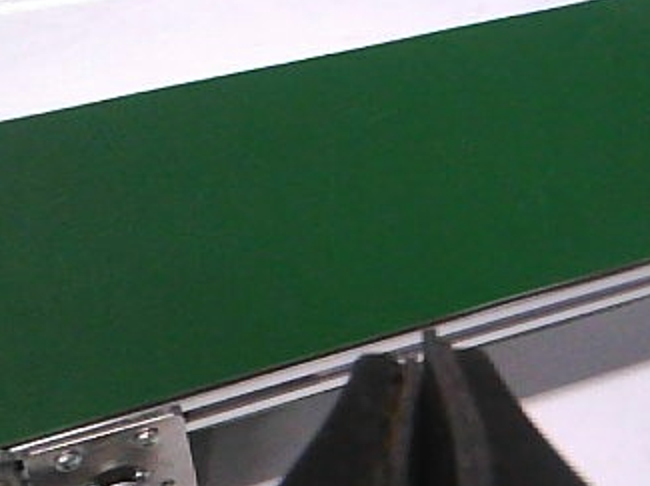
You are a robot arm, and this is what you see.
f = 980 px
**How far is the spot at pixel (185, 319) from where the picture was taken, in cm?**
34.7 centimetres

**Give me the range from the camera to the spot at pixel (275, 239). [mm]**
368 millimetres

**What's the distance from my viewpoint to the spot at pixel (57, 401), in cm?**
32.8 centimetres

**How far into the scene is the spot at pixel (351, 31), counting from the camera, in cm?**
55.0 centimetres

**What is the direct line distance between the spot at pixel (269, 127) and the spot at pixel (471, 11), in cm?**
20.5 centimetres

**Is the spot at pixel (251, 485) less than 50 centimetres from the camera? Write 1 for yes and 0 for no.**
1

